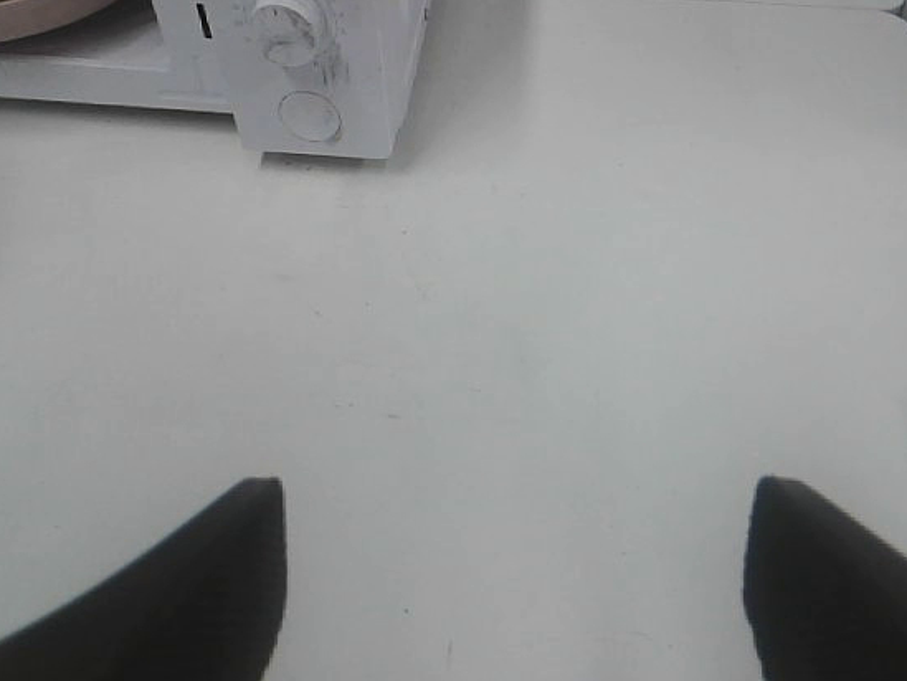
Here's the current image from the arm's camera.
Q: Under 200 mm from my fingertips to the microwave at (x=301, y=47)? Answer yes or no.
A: no
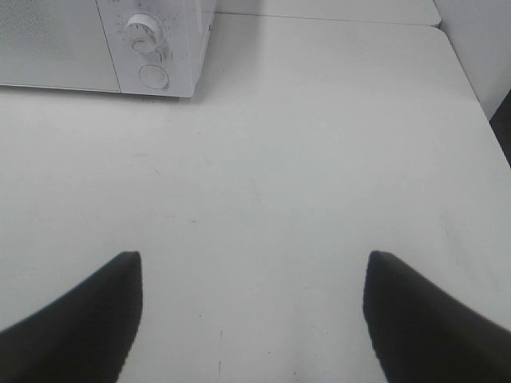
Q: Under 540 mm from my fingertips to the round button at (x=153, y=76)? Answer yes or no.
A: yes
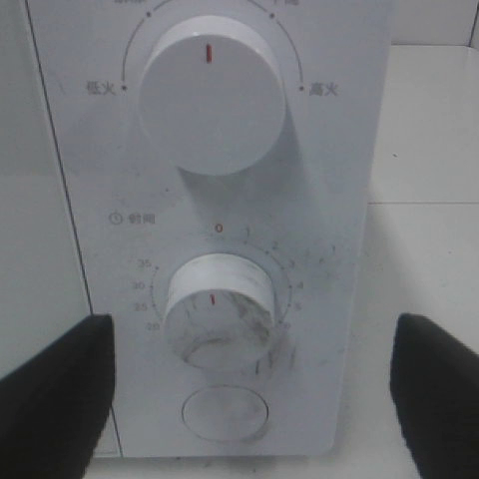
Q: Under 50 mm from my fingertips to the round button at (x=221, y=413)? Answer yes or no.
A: no
